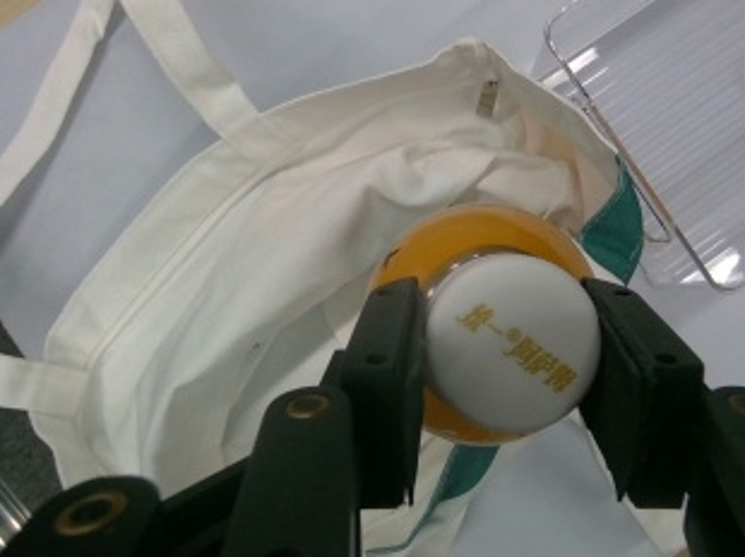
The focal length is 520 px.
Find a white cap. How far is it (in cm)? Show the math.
Location: (510, 330)
Endpoints: (511, 255), (511, 430)
Apparent size = 430 - 255 = 175 px
Physical size ~ 3.1 cm
Depth = focal length * physical size / apparent size = 520 * 3.1 / 175 = 9.2 cm
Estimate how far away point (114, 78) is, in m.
0.315
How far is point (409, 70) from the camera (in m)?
0.217
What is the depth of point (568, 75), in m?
0.317
